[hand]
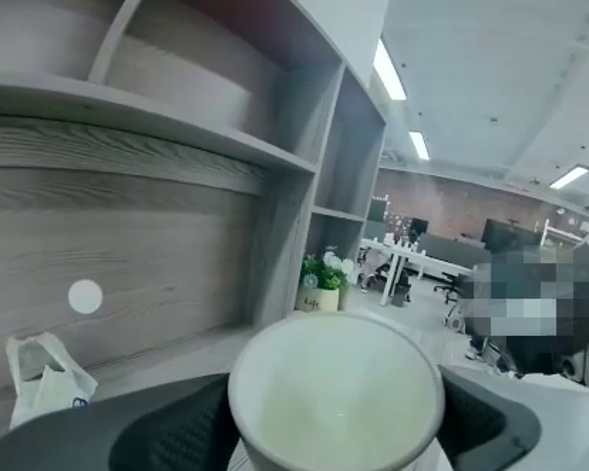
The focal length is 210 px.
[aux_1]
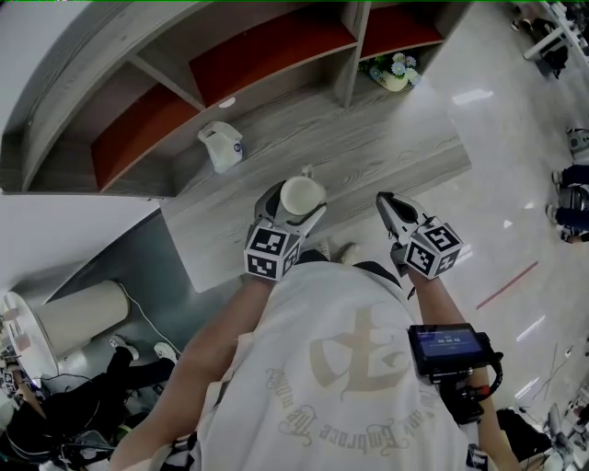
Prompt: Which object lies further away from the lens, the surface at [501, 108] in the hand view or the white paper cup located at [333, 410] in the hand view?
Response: The surface at [501, 108] in the hand view.

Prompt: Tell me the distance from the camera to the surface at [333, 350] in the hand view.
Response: 96 mm.

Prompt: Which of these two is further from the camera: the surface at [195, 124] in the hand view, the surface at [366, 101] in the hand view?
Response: The surface at [366, 101] in the hand view.

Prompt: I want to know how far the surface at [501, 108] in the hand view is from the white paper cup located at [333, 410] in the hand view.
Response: 3626 mm.

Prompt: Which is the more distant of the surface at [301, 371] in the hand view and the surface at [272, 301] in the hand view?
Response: The surface at [272, 301] in the hand view.

